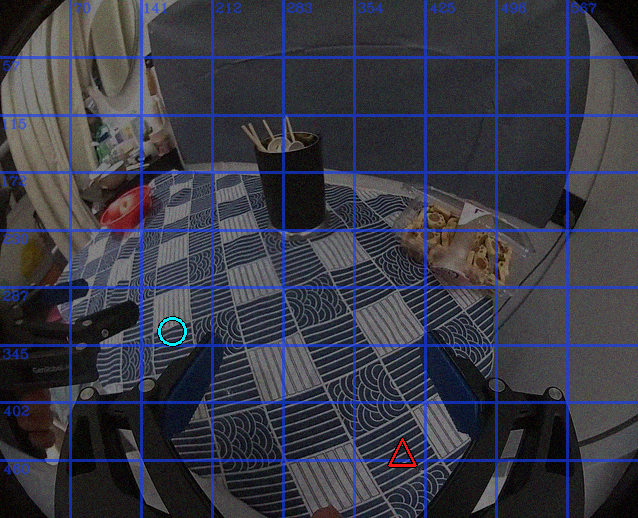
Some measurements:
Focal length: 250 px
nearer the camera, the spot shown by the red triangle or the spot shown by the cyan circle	spot shown by the red triangle
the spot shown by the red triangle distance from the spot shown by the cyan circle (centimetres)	34.6
